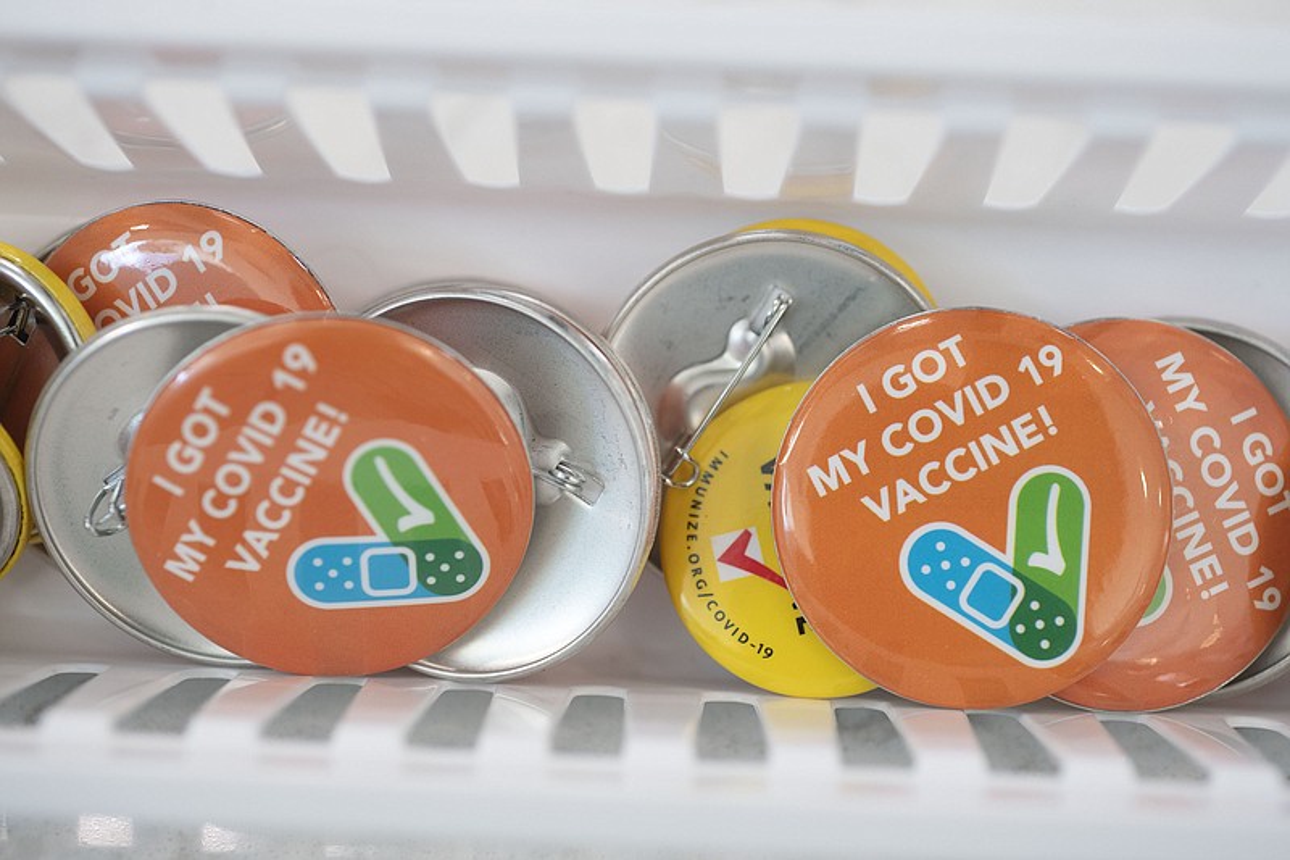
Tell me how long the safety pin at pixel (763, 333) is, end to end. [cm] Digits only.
3.4
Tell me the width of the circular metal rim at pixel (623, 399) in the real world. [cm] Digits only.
5.0
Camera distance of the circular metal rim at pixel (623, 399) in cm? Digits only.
24.3
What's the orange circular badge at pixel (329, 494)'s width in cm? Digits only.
5.6
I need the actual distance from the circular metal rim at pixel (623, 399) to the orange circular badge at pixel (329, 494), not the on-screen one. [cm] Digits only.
4.3
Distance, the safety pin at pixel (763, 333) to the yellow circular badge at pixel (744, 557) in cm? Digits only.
3.4
